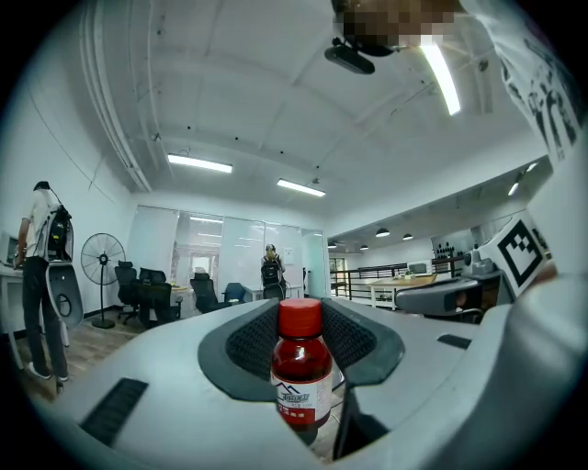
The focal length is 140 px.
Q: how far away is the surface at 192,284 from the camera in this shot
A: 222.7 centimetres.
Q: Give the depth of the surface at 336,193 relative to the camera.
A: Depth: 441.1 centimetres.
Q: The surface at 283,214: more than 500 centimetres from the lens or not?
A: nope
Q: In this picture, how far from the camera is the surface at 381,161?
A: Roughly 302.3 centimetres from the viewpoint.
